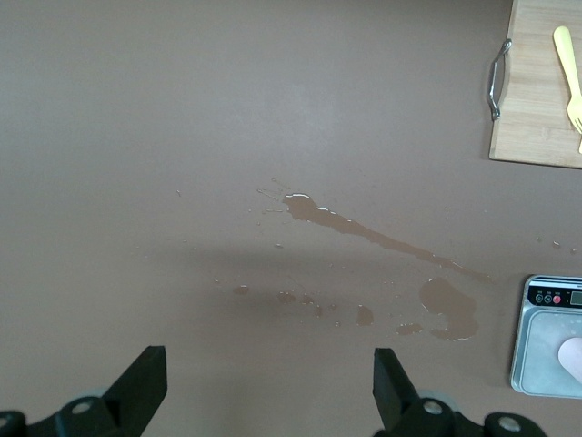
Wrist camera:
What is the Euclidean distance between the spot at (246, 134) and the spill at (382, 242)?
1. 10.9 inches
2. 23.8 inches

1.

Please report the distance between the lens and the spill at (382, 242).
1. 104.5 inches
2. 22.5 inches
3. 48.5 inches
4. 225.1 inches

2.

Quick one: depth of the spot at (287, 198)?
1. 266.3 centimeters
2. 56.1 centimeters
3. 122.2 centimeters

2.

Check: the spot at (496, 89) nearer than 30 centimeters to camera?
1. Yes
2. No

2.

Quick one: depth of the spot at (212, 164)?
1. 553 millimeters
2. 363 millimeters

1.

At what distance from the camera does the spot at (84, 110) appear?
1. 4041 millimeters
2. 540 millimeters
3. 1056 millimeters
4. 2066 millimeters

2.

